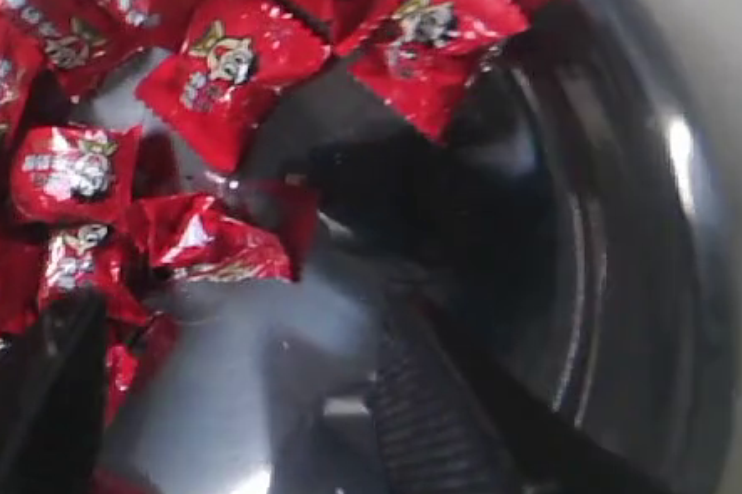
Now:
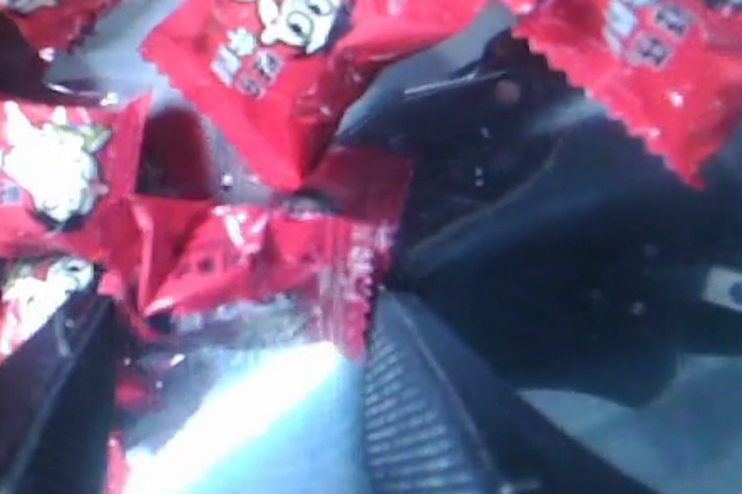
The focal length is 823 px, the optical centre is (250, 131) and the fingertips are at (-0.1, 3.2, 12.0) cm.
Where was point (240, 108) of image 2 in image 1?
[197, 122]
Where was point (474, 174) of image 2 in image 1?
[335, 157]
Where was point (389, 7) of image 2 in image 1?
[279, 59]
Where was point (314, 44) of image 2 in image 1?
[238, 79]
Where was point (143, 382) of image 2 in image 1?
[147, 314]
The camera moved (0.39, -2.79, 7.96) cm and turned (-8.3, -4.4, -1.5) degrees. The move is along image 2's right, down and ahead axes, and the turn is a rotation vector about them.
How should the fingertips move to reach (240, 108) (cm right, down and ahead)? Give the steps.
Same point in image 1: (197, 122)
Lens distortion: small
Without the rotation = (197, 122) rotated by (8.3, 4.4, 1.5) degrees = (262, 1)
Parallax in y = 1 - 108 = -107 px
Pixels from centre = 1 - 131 = -130 px
Depth = (focal length · move down - pixels from centre · move ahead) / parallax = (823 · (-2.79) - (-130) · 7.96) / (-107) = (-2296.17 - (-1034.8)) / (-107) = -1261.37 / (-107) = 11.8 cm
Right of the camera = (x - centre x) · depth / focal length = (240 - 250) · 11.8 / 823 = -0.1 cm
Down from the camera = (y - centre y) · depth / focal length = (108 - 131) · 11.8 / 823 = -0.3 cm
Offset = (right, down, depth) - fingertips = (-0.1, -0.3, 11.8) - (-0.1, 3.2, 12.0) = (0.0, -3.5, -0.2) cm
Would the fingertips close on that exact spot? no
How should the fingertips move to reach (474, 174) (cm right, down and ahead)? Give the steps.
Same point in image 1: (335, 157)
Lens distortion: small
Without the rotation = (335, 157) rotated by (8.3, 4.4, 1.5) degrees = (401, 40)
Parallax in y = 40 - 174 = -134 px
Pixels from centre = 40 - 131 = -91 px
Depth = (focal length · move down - pixels from centre · move ahead) / parallax = (823 · (-2.79) - (-91) · 7.96) / (-134) = (-2296.17 - (-724.36)) / (-134) = -1571.81 / (-134) = 11.7 cm
Right of the camera = (x - centre x) · depth / focal length = (474 - 250) · 11.7 / 823 = 3.2 cm
Down from the camera = (y - centre y) · depth / focal length = (174 - 131) · 11.7 / 823 = 0.6 cm
Offset = (right, down, depth) - fingertips = (3.2, 0.6, 11.7) - (-0.1, 3.2, 12.0) = (3.3, -2.6, -0.3) cm
Would the fingertips close on that exact spot? no
